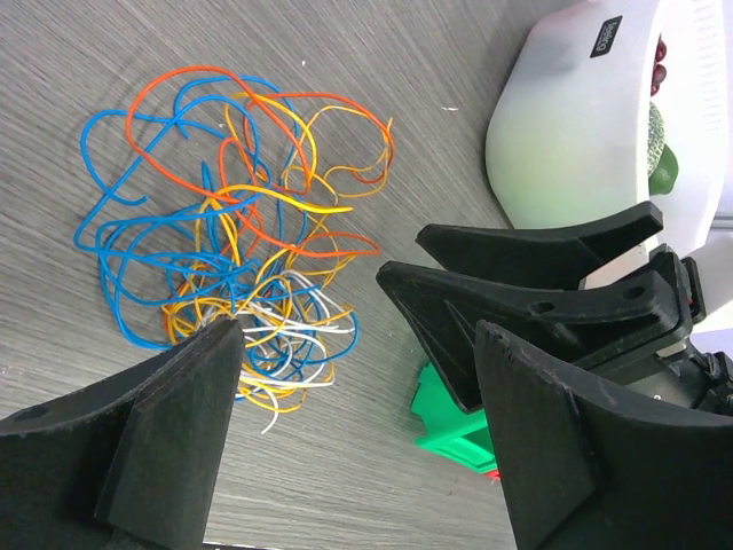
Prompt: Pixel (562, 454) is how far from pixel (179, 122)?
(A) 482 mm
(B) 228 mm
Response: B

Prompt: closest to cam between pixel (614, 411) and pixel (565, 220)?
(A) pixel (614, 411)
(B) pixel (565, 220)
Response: A

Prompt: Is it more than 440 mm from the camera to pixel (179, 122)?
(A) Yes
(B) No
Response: B

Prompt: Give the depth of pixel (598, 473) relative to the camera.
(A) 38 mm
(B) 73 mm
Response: B

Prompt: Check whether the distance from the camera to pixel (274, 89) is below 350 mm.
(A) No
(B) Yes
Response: B

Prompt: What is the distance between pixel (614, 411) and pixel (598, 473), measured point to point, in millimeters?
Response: 10 mm.

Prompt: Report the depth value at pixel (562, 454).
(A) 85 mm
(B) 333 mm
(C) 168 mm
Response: A

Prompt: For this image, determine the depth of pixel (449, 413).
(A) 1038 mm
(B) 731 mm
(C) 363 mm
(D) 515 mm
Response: C

